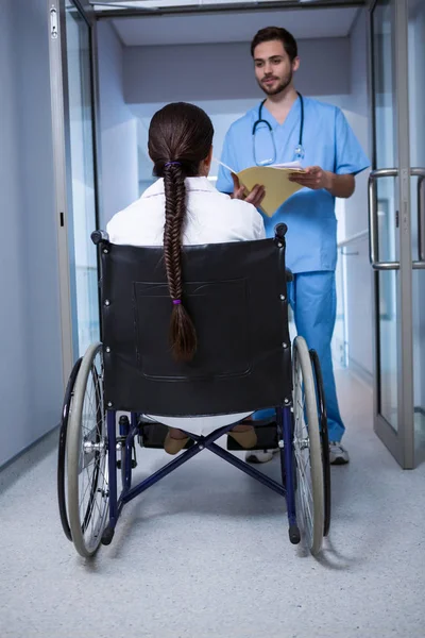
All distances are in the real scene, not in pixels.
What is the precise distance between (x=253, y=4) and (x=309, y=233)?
1.08 m

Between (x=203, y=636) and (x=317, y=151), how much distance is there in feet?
5.15

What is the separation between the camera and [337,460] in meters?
2.24

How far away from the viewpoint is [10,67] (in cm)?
236

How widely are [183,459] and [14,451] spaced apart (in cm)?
94

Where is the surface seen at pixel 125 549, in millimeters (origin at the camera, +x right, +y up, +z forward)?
(-206, -546, 1571)

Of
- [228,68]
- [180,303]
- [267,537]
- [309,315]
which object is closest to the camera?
[180,303]

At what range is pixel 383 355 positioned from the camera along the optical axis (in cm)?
257

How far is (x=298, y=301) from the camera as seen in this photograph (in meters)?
2.18

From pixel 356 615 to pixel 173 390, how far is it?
562mm

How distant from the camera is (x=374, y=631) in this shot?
3.79ft

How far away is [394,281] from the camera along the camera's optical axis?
232 centimetres

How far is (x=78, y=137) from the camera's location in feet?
8.21

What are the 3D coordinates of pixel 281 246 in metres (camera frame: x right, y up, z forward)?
(0.15, 0.15, 1.40)

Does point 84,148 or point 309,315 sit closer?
point 309,315

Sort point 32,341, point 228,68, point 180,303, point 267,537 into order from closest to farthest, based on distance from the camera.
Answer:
point 180,303
point 267,537
point 32,341
point 228,68

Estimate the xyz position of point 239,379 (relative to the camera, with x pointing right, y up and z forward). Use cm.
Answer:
(6, -13, 143)

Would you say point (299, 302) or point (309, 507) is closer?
point (309, 507)

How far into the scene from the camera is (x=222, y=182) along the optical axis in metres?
2.30

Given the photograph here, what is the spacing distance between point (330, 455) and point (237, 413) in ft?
2.90

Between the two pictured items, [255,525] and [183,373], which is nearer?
[183,373]

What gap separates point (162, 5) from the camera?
2.60 metres

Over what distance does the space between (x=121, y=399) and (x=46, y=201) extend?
155 centimetres
